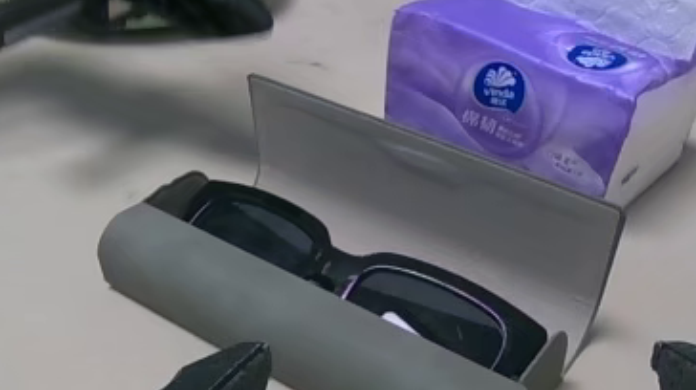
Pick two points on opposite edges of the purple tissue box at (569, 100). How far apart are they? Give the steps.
Physical span ≈ 13.9 cm
Opposite edges: (389, 58), (688, 128)
Span in pixels = √((688 - 389)² + (128 - 58)²) = 307 px
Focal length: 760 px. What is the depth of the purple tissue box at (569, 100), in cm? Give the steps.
Depth = focal length × physical span / span in pixels = 760 × 13.9 / 307 = 34.4 cm
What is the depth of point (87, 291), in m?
0.26
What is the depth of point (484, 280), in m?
0.28
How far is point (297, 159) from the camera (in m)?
0.30
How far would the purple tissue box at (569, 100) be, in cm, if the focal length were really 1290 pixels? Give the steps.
Depth = focal length × physical span / span in pixels = 1290 × 13.9 / 307 = 58.4 cm
